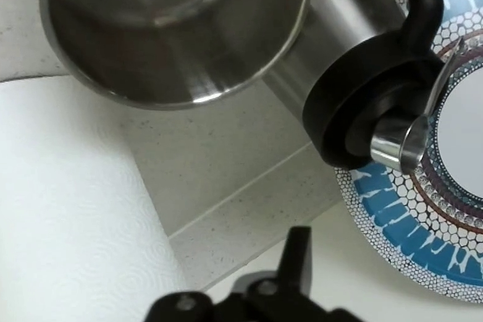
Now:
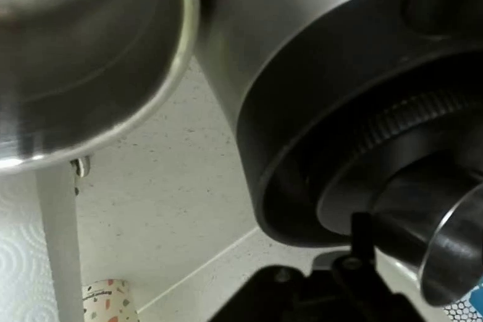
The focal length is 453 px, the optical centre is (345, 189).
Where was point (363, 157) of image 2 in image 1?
[372, 105]
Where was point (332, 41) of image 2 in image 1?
[365, 54]
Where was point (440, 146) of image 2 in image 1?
[399, 105]
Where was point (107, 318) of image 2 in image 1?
hidden
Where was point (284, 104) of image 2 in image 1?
[344, 78]
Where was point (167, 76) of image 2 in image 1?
[263, 69]
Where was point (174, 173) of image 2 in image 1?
[163, 163]
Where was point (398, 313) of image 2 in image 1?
on the gripper
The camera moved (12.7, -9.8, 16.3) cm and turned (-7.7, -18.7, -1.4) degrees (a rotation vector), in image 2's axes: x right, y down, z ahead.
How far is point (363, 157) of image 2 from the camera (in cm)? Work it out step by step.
In image 1: (372, 105)
Lens distortion: small
With the camera's turn undone = (372, 105) rotated by (7.7, 18.7, 1.4) degrees = (537, 33)
Parallax in x = 537 - 363 = 174 px
Pixels from centre = 537 - 345 = 192 px
Depth = (focal length · move right - pixels from centre · move ahead) / parallax = (453 · 12.7 - 192 · 16.3) / 174 = (5753.1 - 3129.6) / 174 = 2623.5 / 174 = 15.1 cm
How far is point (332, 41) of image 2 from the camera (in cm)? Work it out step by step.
In image 1: (365, 54)
Lens distortion: small
With the camera's turn undone = (365, 54) rotated by (7.7, 18.7, 1.4) degrees = (531, -27)
Parallax in x = 531 - 332 = 199 px
Pixels from centre = 531 - 345 = 186 px
Depth = (focal length · move right - pixels from centre · move ahead) / parallax = (453 · 12.7 - 186 · 16.3) / 199 = (5753.1 - 3031.8) / 199 = 2721.3 / 199 = 13.7 cm
